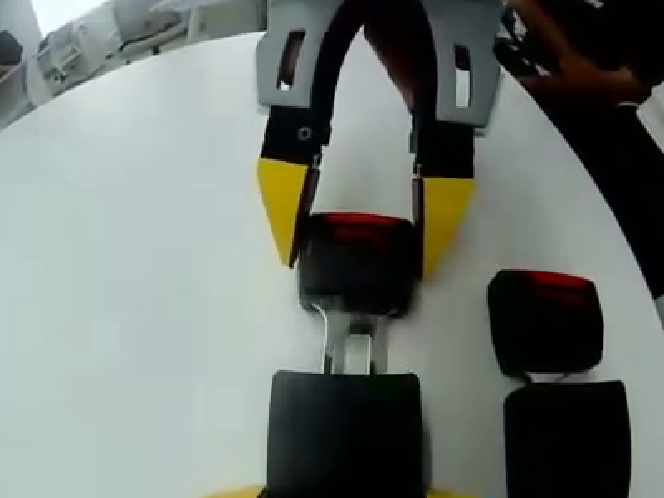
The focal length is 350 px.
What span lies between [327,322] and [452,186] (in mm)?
78

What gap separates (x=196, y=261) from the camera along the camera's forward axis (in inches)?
7.26

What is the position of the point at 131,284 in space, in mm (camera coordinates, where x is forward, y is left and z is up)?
(177, 114, -15)

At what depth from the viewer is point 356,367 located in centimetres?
14.3

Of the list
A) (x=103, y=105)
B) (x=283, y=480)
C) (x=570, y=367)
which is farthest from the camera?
(x=103, y=105)

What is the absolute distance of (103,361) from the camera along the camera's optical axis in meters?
0.15

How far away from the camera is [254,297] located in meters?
0.17

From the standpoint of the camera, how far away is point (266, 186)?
0.15 m

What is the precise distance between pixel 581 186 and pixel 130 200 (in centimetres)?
33.9

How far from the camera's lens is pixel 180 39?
6.840 ft

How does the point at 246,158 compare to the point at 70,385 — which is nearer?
the point at 70,385

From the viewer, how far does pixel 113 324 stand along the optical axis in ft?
0.53

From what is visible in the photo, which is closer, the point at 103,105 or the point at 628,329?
the point at 628,329

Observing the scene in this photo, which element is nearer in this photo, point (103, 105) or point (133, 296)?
point (133, 296)

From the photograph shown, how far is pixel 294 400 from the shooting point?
10.1 centimetres

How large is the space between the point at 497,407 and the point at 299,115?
0.494ft

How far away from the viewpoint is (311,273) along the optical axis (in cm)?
15.0

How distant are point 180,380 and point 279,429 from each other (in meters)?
0.07

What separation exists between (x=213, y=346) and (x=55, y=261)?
15.3 centimetres

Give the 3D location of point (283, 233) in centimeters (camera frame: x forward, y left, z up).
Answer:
(15.4, 2.1, 0.7)

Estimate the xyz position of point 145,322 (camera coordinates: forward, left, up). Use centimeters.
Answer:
(16.2, 9.7, -3.4)

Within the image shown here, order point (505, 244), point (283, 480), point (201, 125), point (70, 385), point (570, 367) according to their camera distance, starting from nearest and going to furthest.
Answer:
point (283, 480)
point (570, 367)
point (70, 385)
point (505, 244)
point (201, 125)

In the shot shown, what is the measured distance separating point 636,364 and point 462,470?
12.7cm
